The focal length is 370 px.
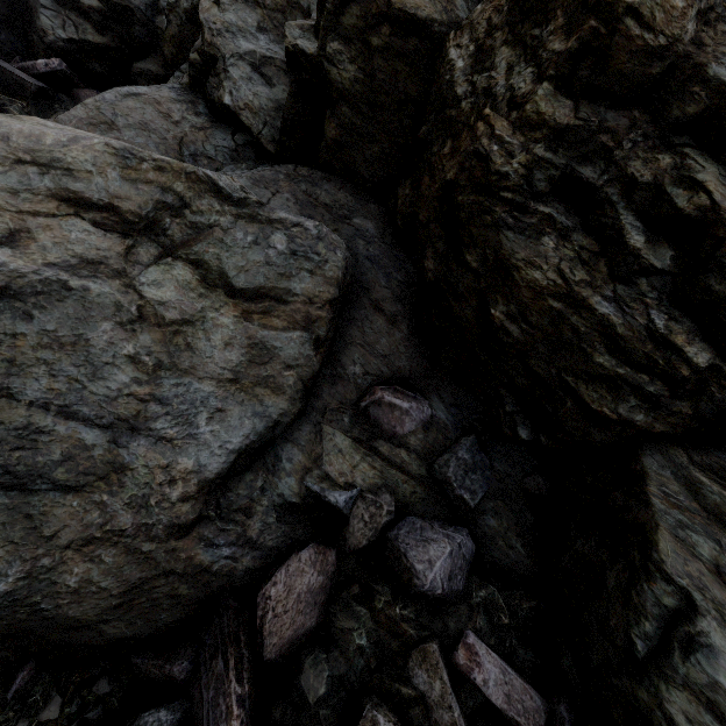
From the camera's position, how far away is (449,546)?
9.78ft

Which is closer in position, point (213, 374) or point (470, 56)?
point (213, 374)

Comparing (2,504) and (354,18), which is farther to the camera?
(354,18)

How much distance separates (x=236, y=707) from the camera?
7.15 ft

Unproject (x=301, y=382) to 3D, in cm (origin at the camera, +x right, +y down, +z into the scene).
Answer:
(-56, 18, 344)

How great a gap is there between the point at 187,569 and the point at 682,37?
4885 millimetres

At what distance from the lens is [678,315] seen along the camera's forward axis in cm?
253

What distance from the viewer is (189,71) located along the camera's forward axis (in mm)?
6594

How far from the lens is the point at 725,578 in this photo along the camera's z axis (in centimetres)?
226

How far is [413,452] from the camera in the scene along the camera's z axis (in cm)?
348

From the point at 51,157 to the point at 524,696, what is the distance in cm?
497

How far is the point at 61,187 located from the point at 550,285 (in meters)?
3.50

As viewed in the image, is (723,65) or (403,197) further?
(403,197)

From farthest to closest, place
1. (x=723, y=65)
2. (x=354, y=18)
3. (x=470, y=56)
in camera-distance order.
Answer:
1. (x=354, y=18)
2. (x=470, y=56)
3. (x=723, y=65)

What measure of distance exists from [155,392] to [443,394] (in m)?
2.57

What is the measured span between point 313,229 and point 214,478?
2341 millimetres

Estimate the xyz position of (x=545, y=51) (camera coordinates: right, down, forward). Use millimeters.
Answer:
(1277, -2181, 2599)

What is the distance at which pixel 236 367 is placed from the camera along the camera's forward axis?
3060 mm

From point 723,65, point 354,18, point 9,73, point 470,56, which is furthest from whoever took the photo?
point 9,73

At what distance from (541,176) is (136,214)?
2976 millimetres

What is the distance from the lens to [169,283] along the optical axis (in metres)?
2.82

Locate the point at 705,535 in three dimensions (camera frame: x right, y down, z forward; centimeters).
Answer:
(221, 112, 240)

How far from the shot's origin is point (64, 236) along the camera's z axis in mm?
2526
